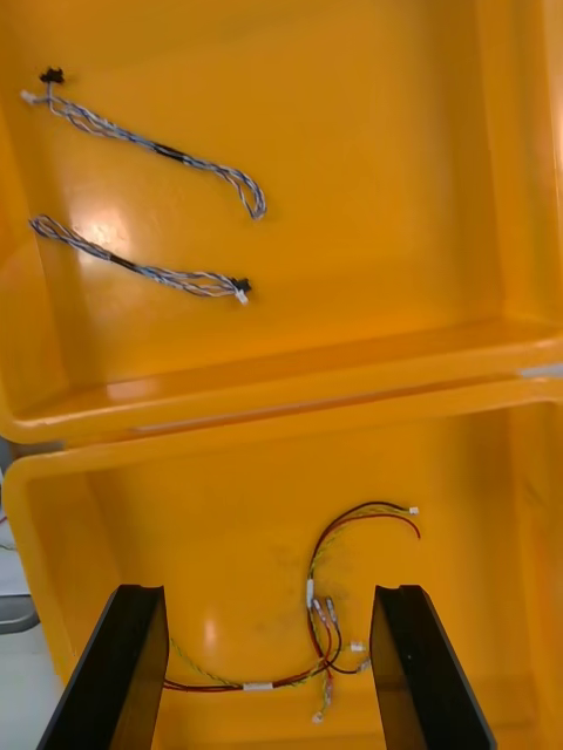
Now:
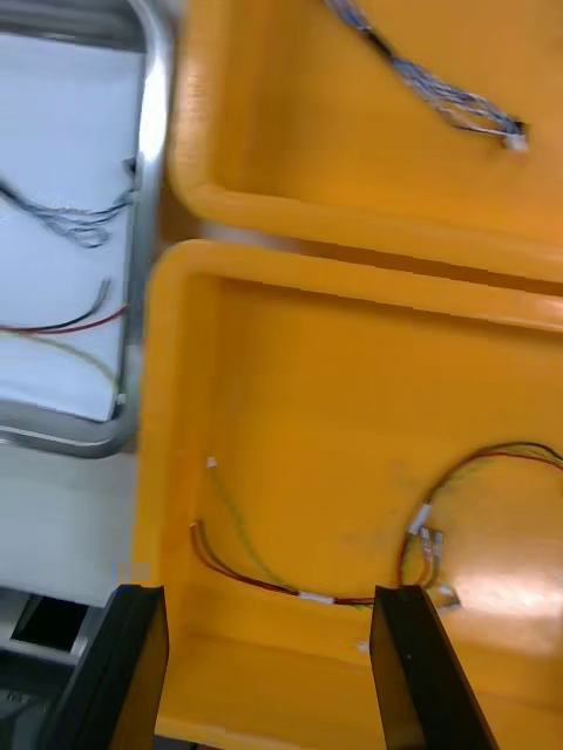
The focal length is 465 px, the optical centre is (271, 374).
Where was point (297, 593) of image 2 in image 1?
[241, 687]
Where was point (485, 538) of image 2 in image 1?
[371, 592]
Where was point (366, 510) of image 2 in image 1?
[265, 599]
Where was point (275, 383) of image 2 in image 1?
[152, 521]
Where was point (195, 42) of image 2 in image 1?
out of view
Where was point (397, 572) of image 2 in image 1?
[314, 643]
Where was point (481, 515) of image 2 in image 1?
[358, 573]
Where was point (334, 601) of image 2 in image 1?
[273, 685]
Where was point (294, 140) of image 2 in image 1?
[94, 343]
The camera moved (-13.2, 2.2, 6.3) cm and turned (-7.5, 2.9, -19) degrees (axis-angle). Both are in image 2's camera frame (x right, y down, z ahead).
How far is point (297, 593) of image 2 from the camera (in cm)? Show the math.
In image 1: (241, 687)
Lens distortion: small
With the camera's turn undone = (241, 687) rotated by (7.5, -2.9, 19) degrees = (136, 581)
Shift in x = 136 - 297 = -161 px
Pixels from centre = 136 - 271 = -135 px
Depth = (focal length × move right - pixels from centre × move ahead) / shift = (465 × (-13.2) - (-135) × 6.3) / (-161) = (-6138 - (-850.5)) / (-161) = -5287.5 / (-161) = 32.8 cm
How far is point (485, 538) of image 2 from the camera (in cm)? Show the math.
In image 1: (371, 592)
Lens distortion: small
With the camera's turn undone = (371, 592) rotated by (7.5, -2.9, 19) degrees = (280, 537)
Shift in x = 280 - 485 = -205 px
Pixels from centre = 280 - 271 = 9 px
Depth = (focal length × move right - pixels from centre × move ahead) / shift = (465 × (-13.2) - 9 × 6.3) / (-205) = (-6138 - 56.7) / (-205) = -6194.7 / (-205) = 30.2 cm
